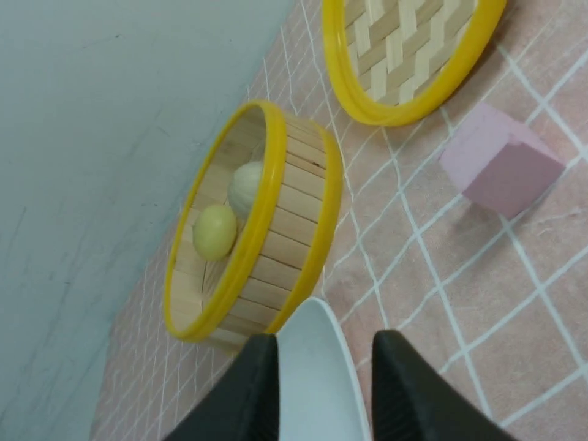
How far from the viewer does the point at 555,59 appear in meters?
0.28

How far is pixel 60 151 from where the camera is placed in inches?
35.03

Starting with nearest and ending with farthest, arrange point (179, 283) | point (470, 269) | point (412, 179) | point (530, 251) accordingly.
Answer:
point (530, 251)
point (470, 269)
point (412, 179)
point (179, 283)

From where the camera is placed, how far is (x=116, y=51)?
31.23 inches

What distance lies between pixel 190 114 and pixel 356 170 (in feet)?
1.62

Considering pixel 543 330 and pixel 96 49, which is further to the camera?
pixel 96 49

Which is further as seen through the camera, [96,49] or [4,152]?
[4,152]

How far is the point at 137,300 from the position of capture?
100.1cm

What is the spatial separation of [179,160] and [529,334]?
753mm

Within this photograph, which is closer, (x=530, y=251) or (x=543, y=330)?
(x=543, y=330)

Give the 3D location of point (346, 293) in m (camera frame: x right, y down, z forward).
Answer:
(0.037, 0.051, 0.386)

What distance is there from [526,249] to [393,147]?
158mm

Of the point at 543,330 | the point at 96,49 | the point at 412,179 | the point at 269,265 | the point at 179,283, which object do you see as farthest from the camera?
the point at 96,49

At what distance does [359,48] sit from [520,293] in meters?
0.28

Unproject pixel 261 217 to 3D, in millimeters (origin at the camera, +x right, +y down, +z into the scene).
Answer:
(-24, -2, 413)

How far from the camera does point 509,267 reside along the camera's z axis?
0.867 feet

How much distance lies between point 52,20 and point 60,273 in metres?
0.48

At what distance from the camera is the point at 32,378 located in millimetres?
1220

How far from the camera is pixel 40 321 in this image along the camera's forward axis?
112.2cm

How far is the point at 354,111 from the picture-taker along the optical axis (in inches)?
17.31

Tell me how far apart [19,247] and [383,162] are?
82.5 cm

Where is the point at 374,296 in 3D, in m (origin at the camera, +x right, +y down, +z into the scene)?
(0.052, 0.049, 0.357)

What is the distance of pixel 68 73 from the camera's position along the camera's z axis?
808mm
